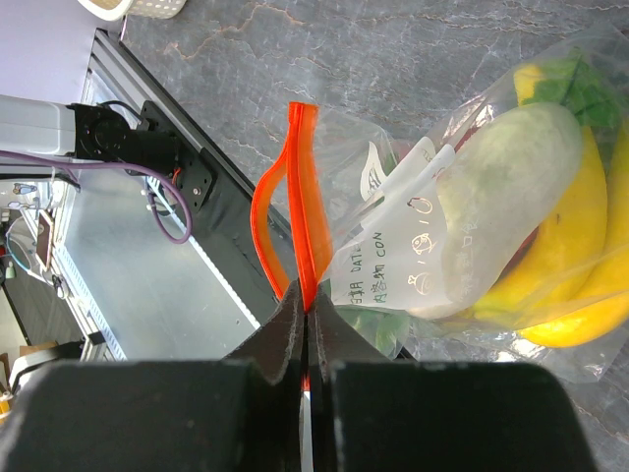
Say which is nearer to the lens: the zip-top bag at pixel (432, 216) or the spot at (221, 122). That's the zip-top bag at pixel (432, 216).
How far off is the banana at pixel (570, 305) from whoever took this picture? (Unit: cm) I'd say 23.8 centimetres.
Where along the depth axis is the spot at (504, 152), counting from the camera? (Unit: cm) 22.1 centimetres from the camera.
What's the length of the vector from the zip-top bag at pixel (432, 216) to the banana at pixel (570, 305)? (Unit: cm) 11.2 centimetres or so.
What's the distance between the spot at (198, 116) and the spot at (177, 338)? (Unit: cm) About 34.9 centimetres, straight-line.
